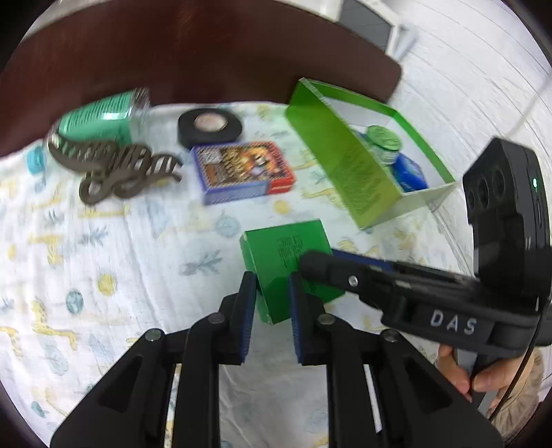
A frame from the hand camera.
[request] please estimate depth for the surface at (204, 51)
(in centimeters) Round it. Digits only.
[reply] 15
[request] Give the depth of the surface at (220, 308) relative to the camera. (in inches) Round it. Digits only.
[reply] 3
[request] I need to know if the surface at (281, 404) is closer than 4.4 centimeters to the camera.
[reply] No
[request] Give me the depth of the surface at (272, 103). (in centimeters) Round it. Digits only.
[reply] 26
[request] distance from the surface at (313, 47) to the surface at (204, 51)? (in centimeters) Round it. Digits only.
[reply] 14
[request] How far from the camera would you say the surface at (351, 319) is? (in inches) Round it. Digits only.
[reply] 6
